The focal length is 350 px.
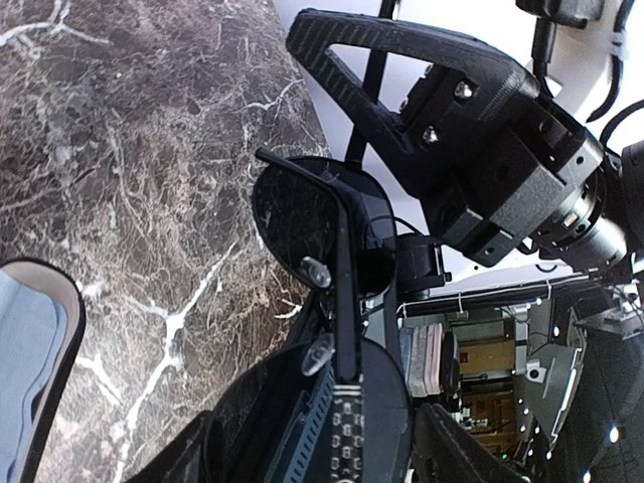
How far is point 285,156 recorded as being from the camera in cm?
41.2

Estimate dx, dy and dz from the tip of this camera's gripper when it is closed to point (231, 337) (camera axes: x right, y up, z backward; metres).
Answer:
(-0.070, -0.024, -0.180)

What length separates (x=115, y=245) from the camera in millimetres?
188

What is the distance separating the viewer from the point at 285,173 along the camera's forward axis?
116 mm

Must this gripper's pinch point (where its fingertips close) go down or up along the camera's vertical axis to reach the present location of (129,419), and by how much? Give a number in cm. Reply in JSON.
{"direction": "down", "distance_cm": 5.3}

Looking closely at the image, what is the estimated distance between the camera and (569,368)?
1.663 feet

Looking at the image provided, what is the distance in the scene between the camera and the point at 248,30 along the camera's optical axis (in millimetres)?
369

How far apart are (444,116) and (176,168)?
203 mm

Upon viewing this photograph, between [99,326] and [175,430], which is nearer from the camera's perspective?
[99,326]

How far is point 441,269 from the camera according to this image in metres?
0.41

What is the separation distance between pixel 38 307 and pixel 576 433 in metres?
5.48

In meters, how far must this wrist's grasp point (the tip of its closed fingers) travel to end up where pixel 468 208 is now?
0.08

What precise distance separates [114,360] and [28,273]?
7.6 centimetres

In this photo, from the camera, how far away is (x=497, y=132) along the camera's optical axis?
0.11 m

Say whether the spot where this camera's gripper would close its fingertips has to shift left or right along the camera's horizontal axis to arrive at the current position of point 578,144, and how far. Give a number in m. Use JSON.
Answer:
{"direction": "right", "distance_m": 0.080}

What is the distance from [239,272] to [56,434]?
201 millimetres

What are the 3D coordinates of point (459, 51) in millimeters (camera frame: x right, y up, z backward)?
(48, 63, -96)

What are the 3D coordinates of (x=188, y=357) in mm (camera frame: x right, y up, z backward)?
(-89, -82, -227)

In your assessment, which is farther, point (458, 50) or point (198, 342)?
point (198, 342)

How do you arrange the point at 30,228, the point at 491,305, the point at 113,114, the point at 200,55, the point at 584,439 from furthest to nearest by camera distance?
the point at 584,439 → the point at 491,305 → the point at 200,55 → the point at 113,114 → the point at 30,228

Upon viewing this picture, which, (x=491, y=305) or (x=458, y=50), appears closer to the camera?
(x=458, y=50)

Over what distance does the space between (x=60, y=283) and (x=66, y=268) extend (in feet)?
0.14

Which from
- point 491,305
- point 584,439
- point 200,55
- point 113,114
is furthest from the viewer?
point 584,439

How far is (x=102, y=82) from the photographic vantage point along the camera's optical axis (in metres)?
0.18

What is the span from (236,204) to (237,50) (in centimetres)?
18.6

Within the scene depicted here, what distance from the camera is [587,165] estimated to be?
0.278ft

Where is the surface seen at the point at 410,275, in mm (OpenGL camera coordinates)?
(118, -40, -412)
